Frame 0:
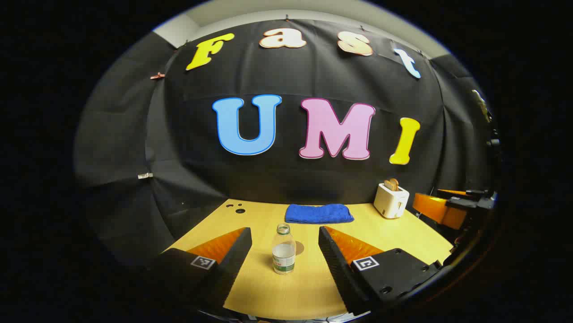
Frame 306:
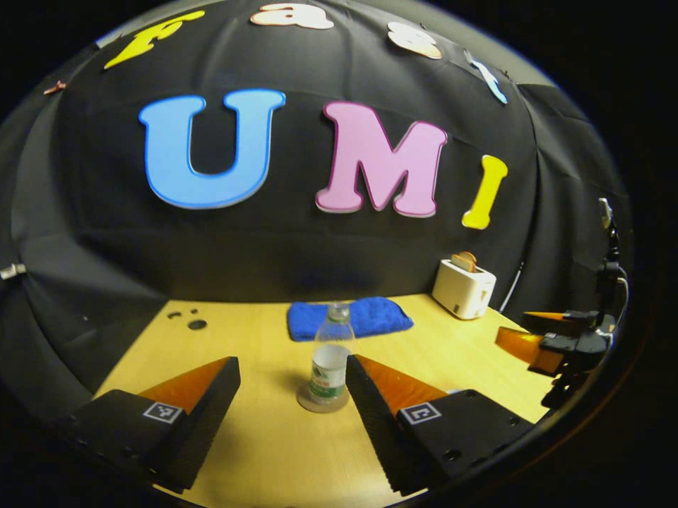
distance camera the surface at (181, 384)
About 8.2 centimeters
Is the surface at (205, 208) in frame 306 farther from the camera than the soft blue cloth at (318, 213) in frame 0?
No
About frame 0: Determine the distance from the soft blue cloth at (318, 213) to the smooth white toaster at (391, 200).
About 36.1 centimeters
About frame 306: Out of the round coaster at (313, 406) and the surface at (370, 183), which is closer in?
The round coaster at (313, 406)
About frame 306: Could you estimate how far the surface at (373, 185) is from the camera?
About 54.5 centimeters
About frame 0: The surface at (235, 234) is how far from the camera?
About 12.5 centimeters
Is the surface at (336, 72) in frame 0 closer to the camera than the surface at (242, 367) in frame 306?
No
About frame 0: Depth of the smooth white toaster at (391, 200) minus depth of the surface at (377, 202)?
About -12.6 centimeters
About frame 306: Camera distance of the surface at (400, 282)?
About 71.8 centimeters
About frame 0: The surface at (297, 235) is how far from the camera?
About 49.5 centimeters
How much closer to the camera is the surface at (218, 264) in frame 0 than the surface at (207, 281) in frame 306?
46.8 centimeters
